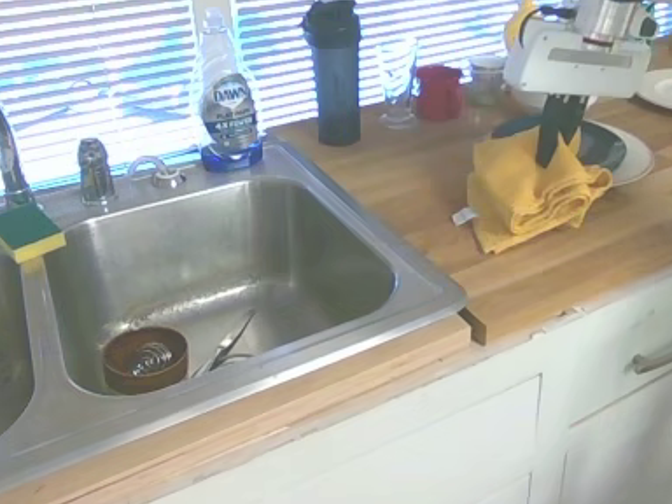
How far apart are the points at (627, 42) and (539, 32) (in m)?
0.127
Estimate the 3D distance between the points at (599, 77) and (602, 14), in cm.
9.1
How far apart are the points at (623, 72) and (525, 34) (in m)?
0.161
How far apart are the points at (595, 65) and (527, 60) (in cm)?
10.6
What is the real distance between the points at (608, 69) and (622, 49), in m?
0.027
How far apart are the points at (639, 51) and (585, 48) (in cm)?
8.5
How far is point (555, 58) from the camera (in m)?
0.793
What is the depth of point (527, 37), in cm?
77.9
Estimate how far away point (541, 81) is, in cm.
79.7
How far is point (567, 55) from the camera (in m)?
0.803
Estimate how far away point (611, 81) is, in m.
0.850
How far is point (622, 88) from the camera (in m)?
0.863
